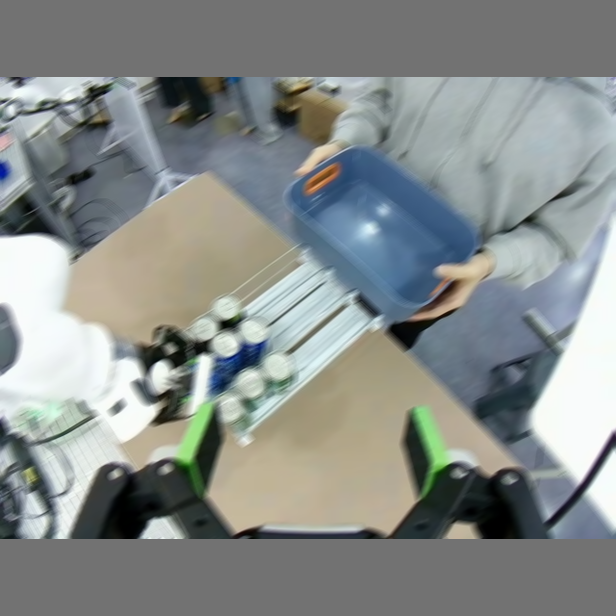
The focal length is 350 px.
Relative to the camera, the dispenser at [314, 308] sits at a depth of 75.1 centimeters.
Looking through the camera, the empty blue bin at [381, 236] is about 60.2 centimeters away.
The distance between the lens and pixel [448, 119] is 46.6 centimeters.
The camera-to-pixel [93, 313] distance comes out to 73.6 centimeters.
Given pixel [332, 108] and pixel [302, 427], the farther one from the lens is pixel [332, 108].
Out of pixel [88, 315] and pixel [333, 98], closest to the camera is pixel [88, 315].
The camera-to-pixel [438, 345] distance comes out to 169.8 centimeters.
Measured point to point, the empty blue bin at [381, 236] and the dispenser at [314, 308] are 22.9 centimeters apart.
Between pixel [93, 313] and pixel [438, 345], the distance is 154.6 centimeters.
